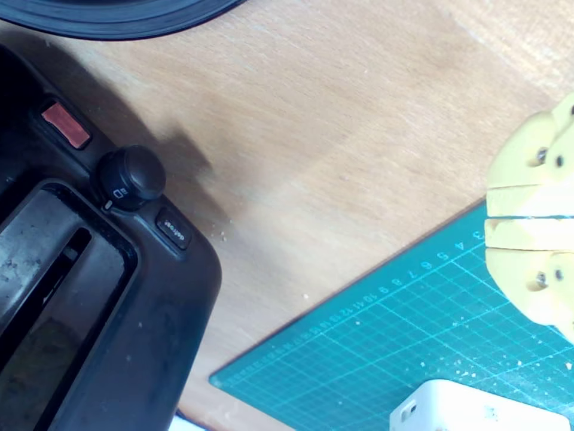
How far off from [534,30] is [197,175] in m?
0.220

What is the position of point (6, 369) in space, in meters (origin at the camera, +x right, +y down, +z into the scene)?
(-0.124, 0.068, 0.186)

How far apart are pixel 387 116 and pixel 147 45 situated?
15.1cm

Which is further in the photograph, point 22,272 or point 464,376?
point 464,376

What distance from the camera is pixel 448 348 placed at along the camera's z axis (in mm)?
402

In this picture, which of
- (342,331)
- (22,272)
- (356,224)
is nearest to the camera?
(22,272)

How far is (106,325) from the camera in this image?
23.0 cm

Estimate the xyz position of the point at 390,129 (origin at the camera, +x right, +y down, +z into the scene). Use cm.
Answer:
(6.1, -5.1, 27.6)

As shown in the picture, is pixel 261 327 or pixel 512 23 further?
pixel 261 327

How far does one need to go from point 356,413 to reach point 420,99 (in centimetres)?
38.7

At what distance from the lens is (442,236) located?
0.321 m

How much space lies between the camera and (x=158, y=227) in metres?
0.281

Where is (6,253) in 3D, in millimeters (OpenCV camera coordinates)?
(-133, 18, 201)

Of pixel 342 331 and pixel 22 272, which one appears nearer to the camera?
pixel 22 272

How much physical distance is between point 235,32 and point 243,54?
1.3 cm

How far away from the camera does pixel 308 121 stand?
0.282 metres

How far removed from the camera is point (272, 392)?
52.9 cm

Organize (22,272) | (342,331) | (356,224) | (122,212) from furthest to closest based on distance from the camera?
1. (342,331)
2. (356,224)
3. (122,212)
4. (22,272)

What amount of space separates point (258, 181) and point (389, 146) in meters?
0.093

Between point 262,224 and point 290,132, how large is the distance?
0.291 feet

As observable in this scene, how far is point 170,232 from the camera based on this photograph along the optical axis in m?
0.288

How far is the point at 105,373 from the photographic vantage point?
222 mm

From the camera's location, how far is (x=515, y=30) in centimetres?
22.9
